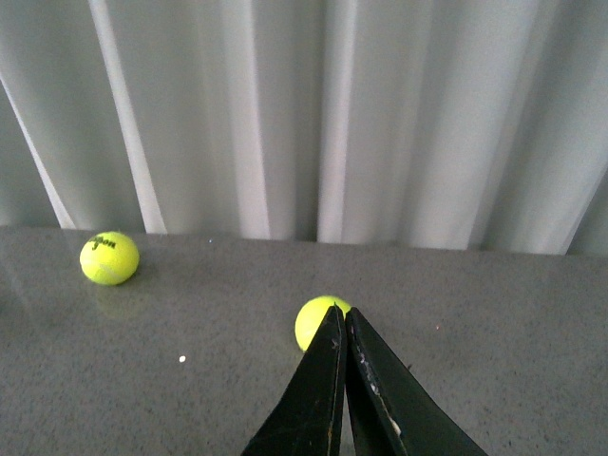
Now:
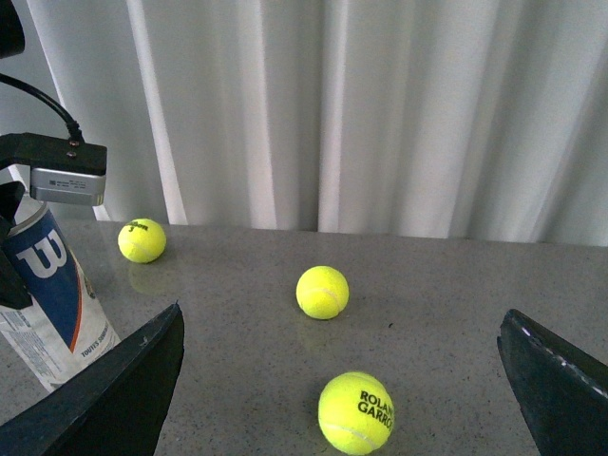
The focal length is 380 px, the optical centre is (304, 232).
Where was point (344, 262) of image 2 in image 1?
[349, 282]
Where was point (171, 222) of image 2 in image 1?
[148, 230]
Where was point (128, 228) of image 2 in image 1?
[92, 245]
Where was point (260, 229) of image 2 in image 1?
[251, 239]
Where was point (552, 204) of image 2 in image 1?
[587, 211]
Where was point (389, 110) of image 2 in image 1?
[403, 102]
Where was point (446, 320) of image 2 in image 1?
[474, 360]
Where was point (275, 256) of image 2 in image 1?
[268, 275]
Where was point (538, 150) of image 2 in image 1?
[578, 150]
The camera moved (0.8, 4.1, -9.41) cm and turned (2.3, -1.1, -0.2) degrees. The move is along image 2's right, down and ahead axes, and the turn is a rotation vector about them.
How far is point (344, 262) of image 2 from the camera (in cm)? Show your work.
Same point in image 1: (349, 282)
Lens distortion: small
With the camera's turn undone = (349, 282) rotated by (-2.3, 1.1, 0.2) degrees = (357, 298)
Disparity in y = 298 - 262 = 36 px
Pixels from centre = 298 - 232 = 66 px
Depth = (focal length × move down - pixels from centre × move ahead) / disparity = (380 × 4.1 - 66 × (-9.41)) / 36 = (1558 - (-621.06)) / 36 = 2179.06 / 36 = 60.5 cm
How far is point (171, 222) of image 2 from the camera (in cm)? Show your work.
Same point in image 1: (148, 230)
Lens distortion: small
With the camera's turn undone = (148, 230) rotated by (-2.3, 1.1, 0.2) degrees = (156, 245)
Disparity in y = 245 - 222 = 23 px
Pixels from centre = 245 - 232 = 13 px
Depth = (focal length × move down - pixels from centre × move ahead) / disparity = (380 × 4.1 - 13 × (-9.41)) / 23 = (1558 - (-122.33)) / 23 = 1680.33 / 23 = 73.1 cm
